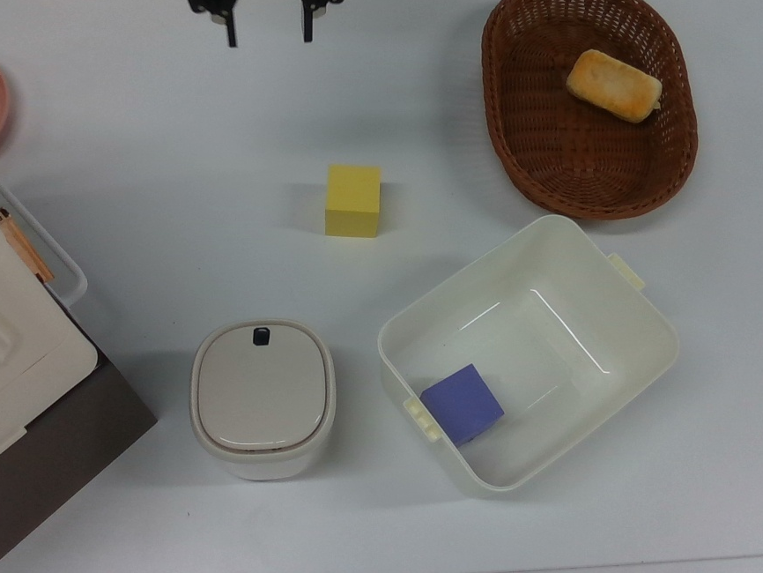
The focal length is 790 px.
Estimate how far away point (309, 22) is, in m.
0.65
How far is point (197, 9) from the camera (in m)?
0.62
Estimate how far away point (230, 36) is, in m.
0.66
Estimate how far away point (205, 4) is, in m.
0.62
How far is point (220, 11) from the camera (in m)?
0.63
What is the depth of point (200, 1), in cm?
61.4
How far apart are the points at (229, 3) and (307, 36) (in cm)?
7.6
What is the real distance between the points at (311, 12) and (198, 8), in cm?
9.2
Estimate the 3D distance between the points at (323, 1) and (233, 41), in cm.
8.4
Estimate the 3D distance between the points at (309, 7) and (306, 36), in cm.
3.5
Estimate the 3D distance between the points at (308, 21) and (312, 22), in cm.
0.7
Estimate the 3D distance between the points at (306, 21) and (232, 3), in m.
0.07
